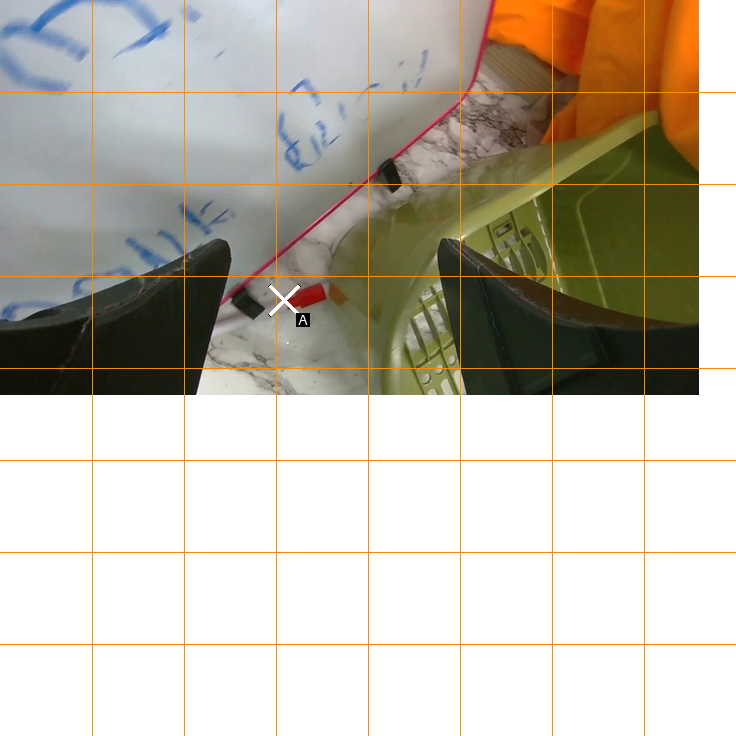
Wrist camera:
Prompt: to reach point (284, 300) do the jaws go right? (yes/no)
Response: No

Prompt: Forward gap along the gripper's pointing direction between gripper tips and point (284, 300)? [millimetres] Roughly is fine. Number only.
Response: 50

